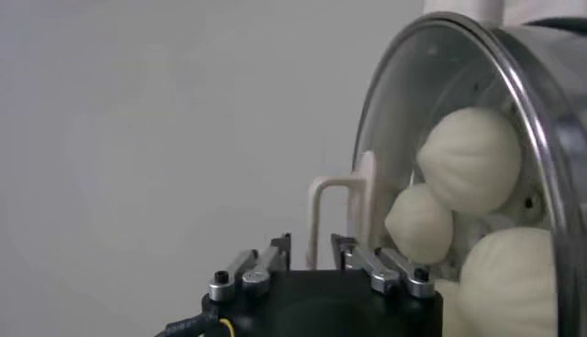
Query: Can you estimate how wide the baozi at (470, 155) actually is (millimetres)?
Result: 66 mm
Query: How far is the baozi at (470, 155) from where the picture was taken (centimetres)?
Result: 19.6 cm
